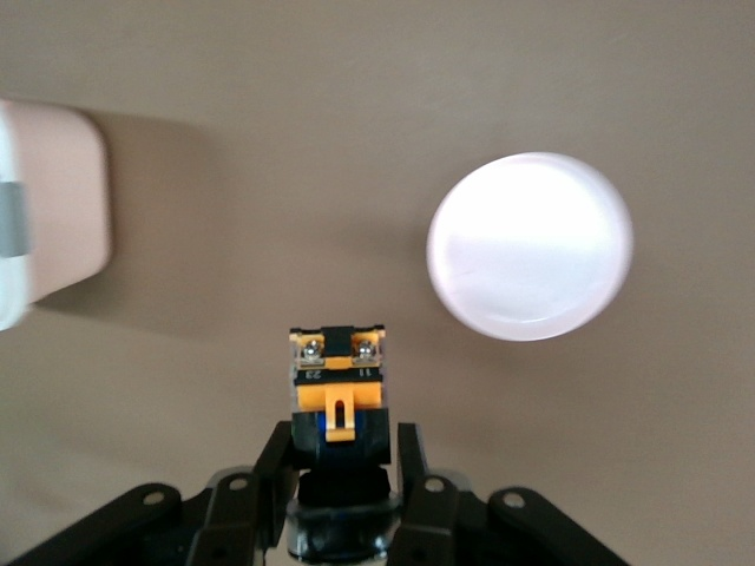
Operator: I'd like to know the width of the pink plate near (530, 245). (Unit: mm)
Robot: Around 199 millimetres, I'd say.
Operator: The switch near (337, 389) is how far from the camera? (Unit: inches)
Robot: Somewhere near 5.2 inches.
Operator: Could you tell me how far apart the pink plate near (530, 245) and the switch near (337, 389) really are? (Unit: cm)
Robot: Around 36.2 centimetres, point to point.
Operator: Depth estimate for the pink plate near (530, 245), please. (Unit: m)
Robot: The camera is 0.450 metres from the pink plate near (530, 245).
